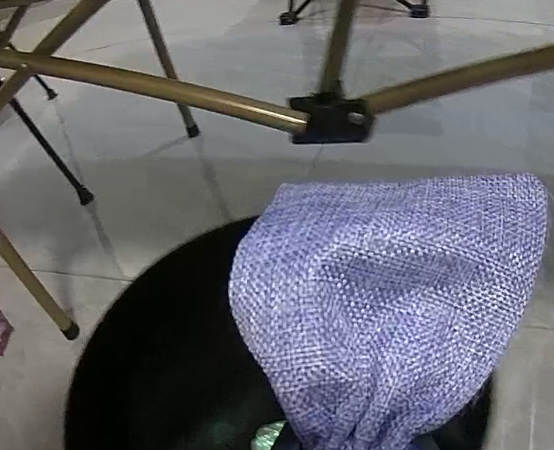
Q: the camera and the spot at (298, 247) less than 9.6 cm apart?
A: Nope.
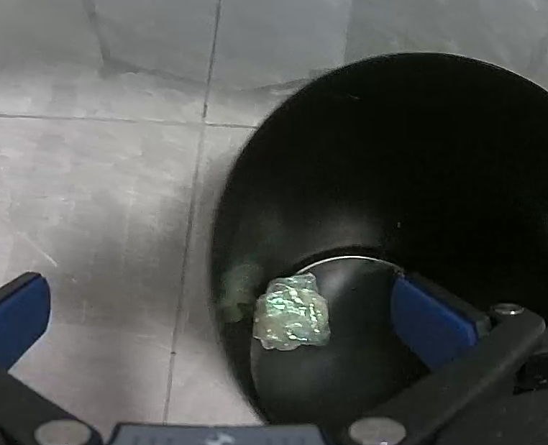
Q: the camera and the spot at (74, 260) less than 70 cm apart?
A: Yep.
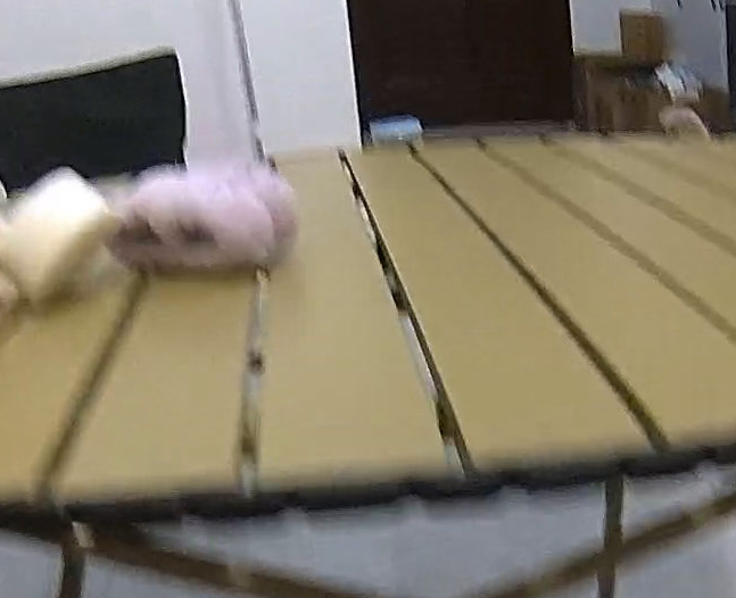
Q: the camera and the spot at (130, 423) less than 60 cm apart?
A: Yep.
